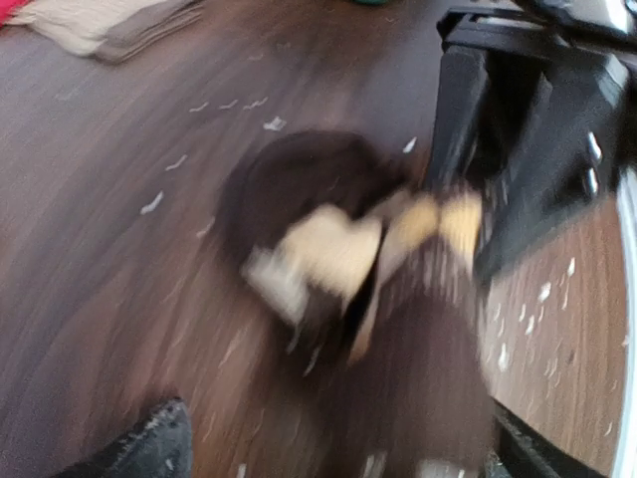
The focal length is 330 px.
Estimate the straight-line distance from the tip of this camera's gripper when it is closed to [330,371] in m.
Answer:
0.02

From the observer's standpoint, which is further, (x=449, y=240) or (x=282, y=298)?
(x=282, y=298)

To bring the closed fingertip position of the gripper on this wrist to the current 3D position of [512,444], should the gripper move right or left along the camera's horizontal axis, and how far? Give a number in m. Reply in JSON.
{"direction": "right", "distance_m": 0.045}

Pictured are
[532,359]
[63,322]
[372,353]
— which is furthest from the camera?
[532,359]

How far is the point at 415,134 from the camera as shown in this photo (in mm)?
166

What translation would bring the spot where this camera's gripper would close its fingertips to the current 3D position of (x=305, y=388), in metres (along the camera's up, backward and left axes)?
(0.003, -0.017, 0.009)

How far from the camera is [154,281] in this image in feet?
0.37

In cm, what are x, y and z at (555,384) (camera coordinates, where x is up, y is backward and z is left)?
(-6.6, -12.7, -11.1)

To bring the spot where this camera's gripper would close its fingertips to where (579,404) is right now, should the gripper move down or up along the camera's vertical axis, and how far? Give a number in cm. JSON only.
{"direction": "down", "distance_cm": 2.8}

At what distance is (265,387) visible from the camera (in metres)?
0.11

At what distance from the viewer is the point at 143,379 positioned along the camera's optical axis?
9.9 cm

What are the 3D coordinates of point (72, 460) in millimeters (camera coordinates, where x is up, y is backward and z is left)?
(-77, -80, 93)

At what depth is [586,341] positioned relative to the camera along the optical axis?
140 mm

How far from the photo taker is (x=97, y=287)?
0.351 ft

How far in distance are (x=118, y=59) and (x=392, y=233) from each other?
0.18 meters

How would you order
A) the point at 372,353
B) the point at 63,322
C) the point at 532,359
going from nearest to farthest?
1. the point at 372,353
2. the point at 63,322
3. the point at 532,359

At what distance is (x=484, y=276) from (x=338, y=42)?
0.573 feet

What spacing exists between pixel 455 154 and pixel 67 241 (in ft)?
0.50

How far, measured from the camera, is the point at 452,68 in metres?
0.10

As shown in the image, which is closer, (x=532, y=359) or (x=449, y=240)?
(x=449, y=240)

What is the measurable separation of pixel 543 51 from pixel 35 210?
0.684 ft

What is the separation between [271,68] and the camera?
16.6cm

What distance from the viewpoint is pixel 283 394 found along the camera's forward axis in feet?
0.35

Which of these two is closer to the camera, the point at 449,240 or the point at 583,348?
the point at 449,240

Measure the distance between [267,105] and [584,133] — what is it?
0.14m

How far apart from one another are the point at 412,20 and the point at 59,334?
0.30m

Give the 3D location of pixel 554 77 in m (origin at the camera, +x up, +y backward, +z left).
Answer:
(0.051, -0.074, -0.067)
